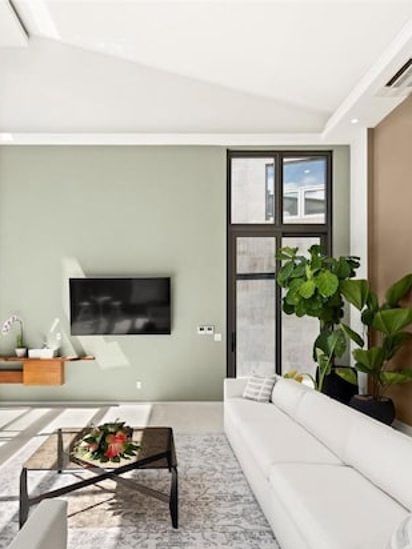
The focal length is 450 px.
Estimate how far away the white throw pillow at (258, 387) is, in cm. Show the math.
Opposite edges: (241, 396), (278, 376)
Actual size ≈ 40.5 cm
Size in pixels = √((278 − 241)² + (396 − 376)²) = 42 px
Depth = focal length × actual size ÷ size in pixels = 450 × 40.5 ÷ 42 = 433.9 cm
